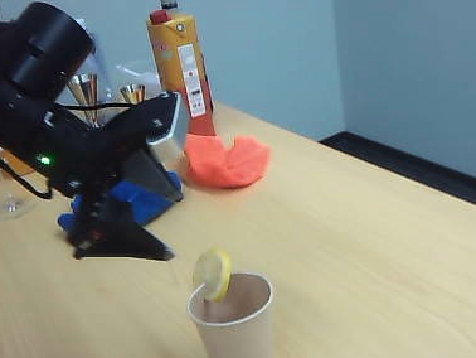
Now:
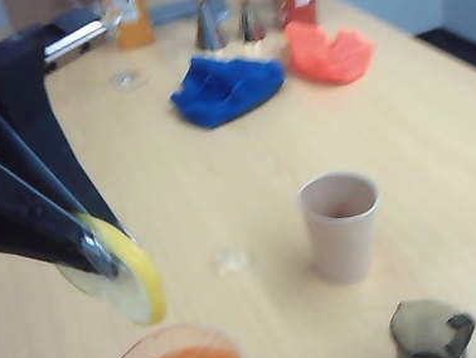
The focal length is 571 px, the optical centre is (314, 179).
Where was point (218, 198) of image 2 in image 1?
[108, 320]
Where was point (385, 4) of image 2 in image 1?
[289, 112]
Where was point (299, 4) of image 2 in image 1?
[193, 116]
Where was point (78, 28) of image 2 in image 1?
moved
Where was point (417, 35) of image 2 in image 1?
[321, 140]
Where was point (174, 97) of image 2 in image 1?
[63, 219]
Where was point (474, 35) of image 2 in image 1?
[375, 135]
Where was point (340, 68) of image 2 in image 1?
[238, 173]
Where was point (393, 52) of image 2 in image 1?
[288, 153]
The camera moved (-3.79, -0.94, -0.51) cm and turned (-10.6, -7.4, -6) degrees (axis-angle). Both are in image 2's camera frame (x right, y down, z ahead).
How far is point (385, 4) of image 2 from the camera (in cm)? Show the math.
Same point in image 1: (289, 112)
Lens distortion: small
With the camera's turn undone = (289, 112) rotated by (10.6, 7.4, 6) degrees = (377, 2)
Disparity in x = 377 − 385 = -8 px, too small to triangulate
Depth by eye ≈ 258.1 cm
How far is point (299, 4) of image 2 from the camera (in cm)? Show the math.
Same point in image 1: (193, 116)
Lens distortion: small
With the camera's turn undone = (193, 116) rotated by (10.6, 7.4, 6) degrees = (278, -1)
Disparity in x = 278 − 299 = -21 px
Pixels from centre = 278 − 314 = -36 px
Depth = (focal length × move right − pixels from centre × move ahead) / disparity = (571 × (-3.79) − (-36) × (-0.51)) / (-21) = (-2164.09 − 18.36) / (-21) = -2182.45 / (-21) = 103.9 cm
